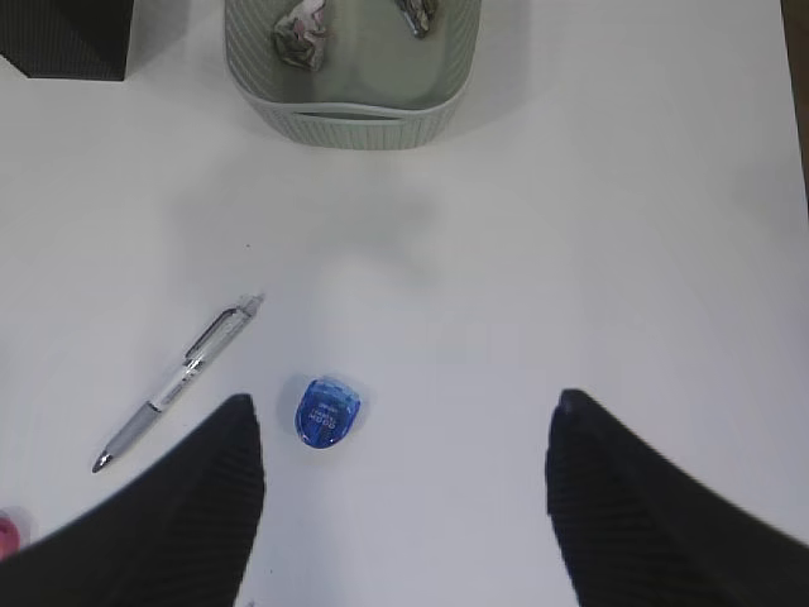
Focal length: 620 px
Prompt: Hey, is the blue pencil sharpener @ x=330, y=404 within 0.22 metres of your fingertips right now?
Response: no

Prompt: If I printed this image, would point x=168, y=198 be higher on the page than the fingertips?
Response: Yes.

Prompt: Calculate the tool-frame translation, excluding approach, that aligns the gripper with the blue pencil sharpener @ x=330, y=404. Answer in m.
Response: The in-plane displacement from the gripper axis to the blue pencil sharpener @ x=330, y=404 amounts to 0.041 metres left and 0.165 metres down.

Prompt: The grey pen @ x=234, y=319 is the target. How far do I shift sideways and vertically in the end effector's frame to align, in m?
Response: To line the gripper up with the grey pen @ x=234, y=319 in its own frame, it should move 0.107 metres left and 0.124 metres down.

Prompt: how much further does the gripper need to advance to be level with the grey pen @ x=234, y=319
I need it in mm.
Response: Around 273 millimetres to go.

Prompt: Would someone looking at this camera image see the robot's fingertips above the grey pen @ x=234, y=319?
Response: No.

